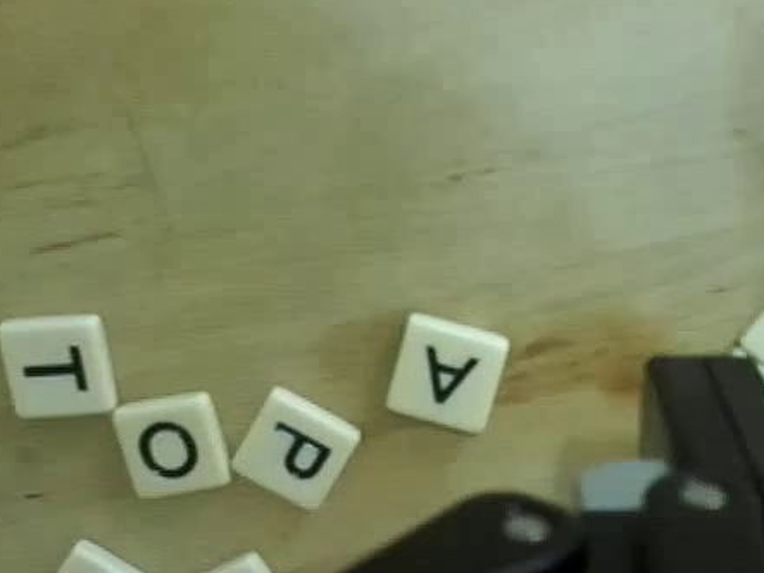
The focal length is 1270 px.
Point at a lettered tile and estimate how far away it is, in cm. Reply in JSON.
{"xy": [445, 382], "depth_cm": 23.2}
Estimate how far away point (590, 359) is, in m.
0.232
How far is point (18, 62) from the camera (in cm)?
21.8
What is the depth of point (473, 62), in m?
0.215
